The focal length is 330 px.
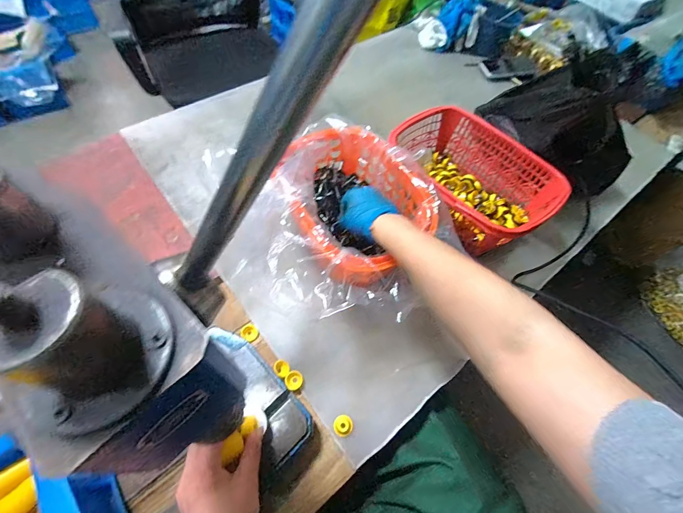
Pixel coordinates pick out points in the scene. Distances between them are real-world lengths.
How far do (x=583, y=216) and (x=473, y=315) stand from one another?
424mm

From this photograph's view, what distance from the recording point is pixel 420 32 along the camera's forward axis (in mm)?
931

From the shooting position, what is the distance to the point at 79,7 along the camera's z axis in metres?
1.655

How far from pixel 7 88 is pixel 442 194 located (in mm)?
2028

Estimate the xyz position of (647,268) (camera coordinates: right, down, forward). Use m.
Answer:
(1.077, 0.040, 1.184)

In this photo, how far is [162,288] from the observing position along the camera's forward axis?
14.5 cm

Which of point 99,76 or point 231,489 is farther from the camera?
point 99,76

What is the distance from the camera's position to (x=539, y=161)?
22.08 inches

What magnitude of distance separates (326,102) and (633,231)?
1133 millimetres

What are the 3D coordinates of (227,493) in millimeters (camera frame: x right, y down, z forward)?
(-103, 213, 297)

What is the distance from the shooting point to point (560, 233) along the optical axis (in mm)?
612

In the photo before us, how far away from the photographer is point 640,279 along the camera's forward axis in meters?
1.220

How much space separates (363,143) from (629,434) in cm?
48.0

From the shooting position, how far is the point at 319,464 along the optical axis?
0.423 meters

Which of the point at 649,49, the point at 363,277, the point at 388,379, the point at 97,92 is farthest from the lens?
the point at 97,92

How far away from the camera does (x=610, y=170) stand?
24.26 inches

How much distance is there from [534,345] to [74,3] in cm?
243.3

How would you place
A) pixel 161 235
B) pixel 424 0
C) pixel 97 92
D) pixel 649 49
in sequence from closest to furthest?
1. pixel 161 235
2. pixel 649 49
3. pixel 424 0
4. pixel 97 92

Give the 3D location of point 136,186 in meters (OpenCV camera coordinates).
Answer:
(-0.400, -0.137, 0.636)

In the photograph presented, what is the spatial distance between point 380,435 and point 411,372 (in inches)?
3.74

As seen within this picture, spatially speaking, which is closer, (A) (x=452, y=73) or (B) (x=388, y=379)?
(B) (x=388, y=379)

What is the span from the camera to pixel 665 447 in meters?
0.188

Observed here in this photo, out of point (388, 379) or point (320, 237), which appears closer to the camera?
point (320, 237)
